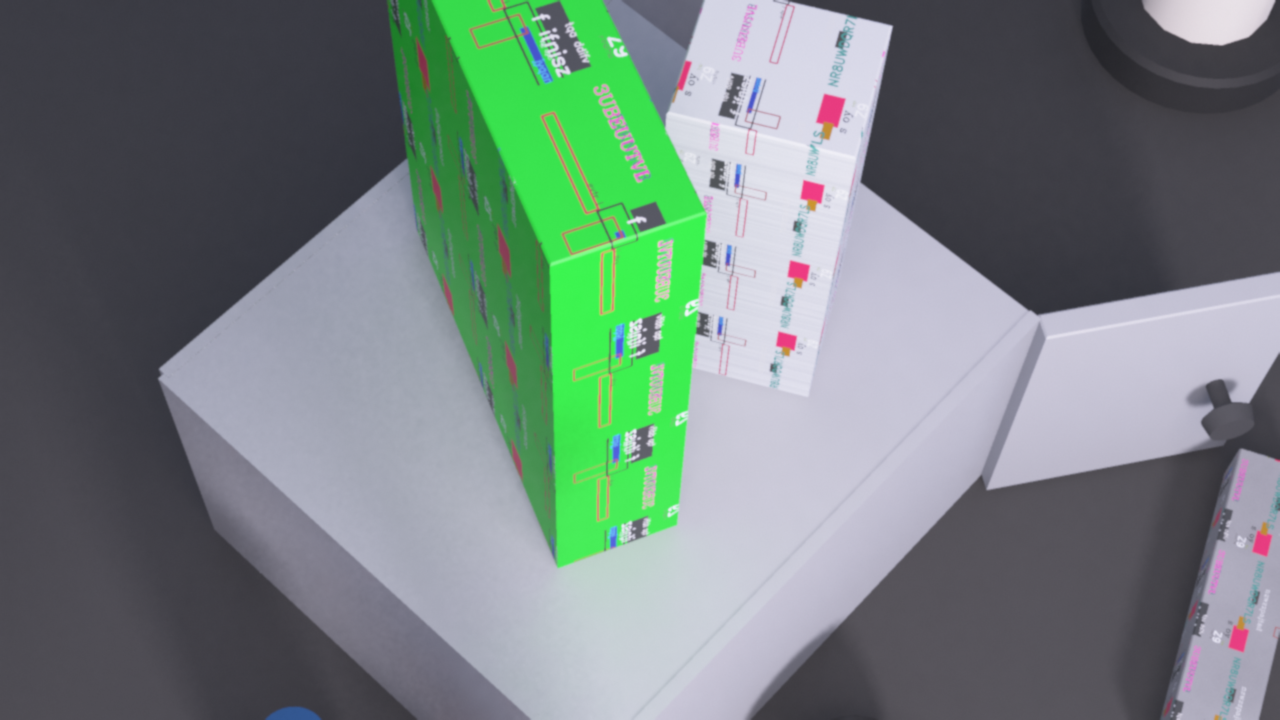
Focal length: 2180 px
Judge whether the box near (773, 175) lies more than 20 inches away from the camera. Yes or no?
yes
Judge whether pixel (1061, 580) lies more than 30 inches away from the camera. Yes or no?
yes
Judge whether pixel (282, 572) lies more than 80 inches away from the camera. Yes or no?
no
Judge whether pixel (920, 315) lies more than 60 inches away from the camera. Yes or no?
no
